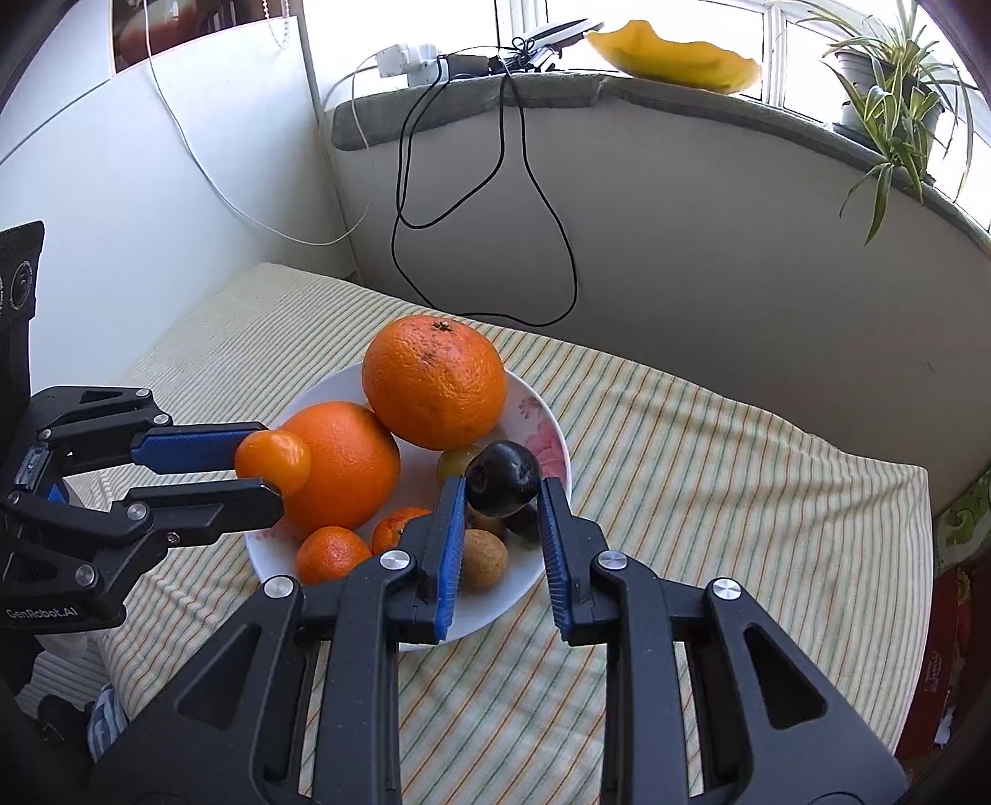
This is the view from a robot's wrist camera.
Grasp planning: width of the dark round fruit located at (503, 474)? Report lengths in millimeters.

25mm.

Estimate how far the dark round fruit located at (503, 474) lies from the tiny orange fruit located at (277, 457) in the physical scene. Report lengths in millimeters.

72mm.

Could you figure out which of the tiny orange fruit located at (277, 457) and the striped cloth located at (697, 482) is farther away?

The striped cloth.

